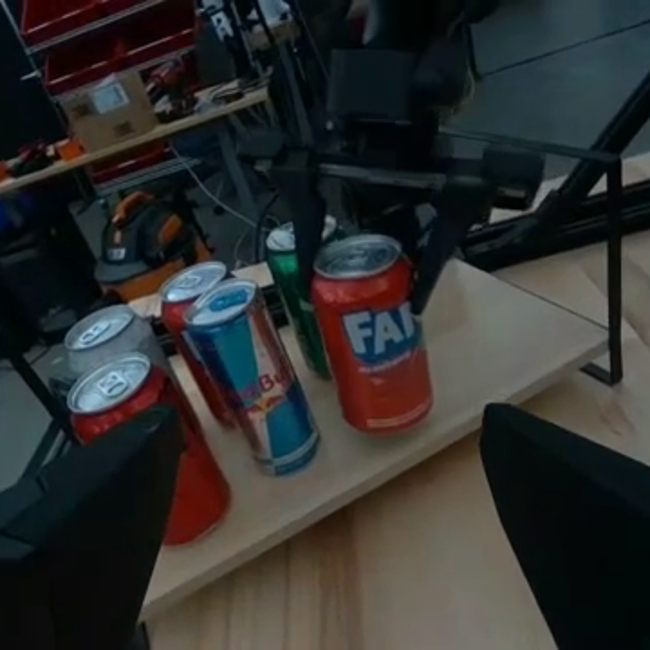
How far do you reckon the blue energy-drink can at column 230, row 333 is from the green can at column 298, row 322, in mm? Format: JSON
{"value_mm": 112}
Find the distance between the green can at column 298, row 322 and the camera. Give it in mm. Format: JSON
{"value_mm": 461}
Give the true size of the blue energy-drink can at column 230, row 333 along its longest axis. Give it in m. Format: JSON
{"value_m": 0.138}
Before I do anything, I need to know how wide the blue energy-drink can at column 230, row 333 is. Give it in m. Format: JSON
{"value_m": 0.048}
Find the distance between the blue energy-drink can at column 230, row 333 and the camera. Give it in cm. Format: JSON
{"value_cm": 35.9}
